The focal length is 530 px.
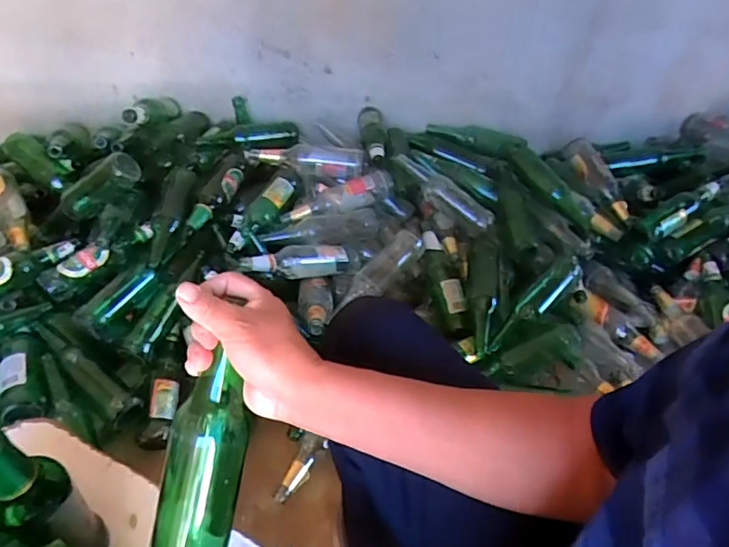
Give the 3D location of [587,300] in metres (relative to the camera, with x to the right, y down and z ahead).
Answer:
(0.478, 0.058, 1.147)

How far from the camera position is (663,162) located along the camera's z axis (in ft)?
4.455

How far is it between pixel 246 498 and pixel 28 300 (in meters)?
0.571

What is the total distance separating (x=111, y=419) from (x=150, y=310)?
221 mm

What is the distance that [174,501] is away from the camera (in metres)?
0.452

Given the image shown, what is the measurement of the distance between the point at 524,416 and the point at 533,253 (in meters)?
0.762

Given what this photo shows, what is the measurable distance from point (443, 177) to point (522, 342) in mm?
437

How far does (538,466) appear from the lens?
0.410 meters

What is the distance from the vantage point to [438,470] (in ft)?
1.410

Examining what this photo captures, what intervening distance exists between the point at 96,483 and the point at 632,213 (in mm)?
1212

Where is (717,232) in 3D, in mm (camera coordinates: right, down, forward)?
(796, -93, 1201)

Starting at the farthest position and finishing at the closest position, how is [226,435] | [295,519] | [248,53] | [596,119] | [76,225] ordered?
[596,119] → [248,53] → [76,225] → [295,519] → [226,435]

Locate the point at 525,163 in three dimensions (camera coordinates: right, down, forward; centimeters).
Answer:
(38.9, -26.7, 129.4)

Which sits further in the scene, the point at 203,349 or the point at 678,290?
the point at 678,290

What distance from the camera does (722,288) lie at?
45.46 inches

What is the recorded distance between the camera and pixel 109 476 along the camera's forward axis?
0.633 metres

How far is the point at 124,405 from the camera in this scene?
88.7 centimetres

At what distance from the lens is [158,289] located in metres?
1.016

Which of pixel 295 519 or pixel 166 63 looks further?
pixel 166 63

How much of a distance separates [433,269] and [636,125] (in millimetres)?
898

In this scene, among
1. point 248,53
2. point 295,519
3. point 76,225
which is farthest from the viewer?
point 248,53

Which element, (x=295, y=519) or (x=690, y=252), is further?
(x=690, y=252)

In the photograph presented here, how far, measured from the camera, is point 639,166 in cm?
137.3
